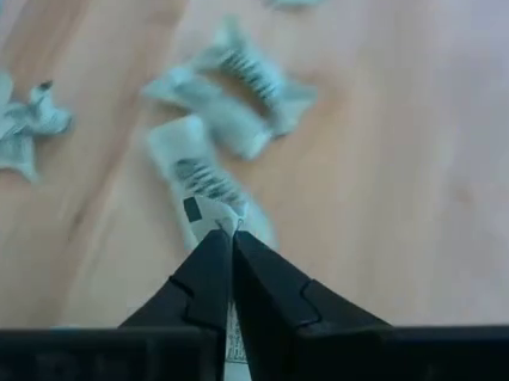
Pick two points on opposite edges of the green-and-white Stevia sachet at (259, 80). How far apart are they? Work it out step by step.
True size ≈ 5.2 cm
Edge pixels: (214, 43), (302, 115)
Size in pixels = sqrt((302 - 214)^2 + (115 - 43)^2) = 114 px
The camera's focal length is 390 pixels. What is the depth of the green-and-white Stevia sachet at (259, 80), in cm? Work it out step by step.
Depth = focal length * true size / size in pixels = 390 * 5.2 / 114 = 17.8 cm
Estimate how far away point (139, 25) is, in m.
0.19
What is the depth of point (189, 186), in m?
0.15
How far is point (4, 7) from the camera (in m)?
0.19
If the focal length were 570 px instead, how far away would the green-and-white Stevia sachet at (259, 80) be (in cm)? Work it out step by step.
Depth = focal length * true size / size in pixels = 570 * 5.2 / 114 = 26.0 cm
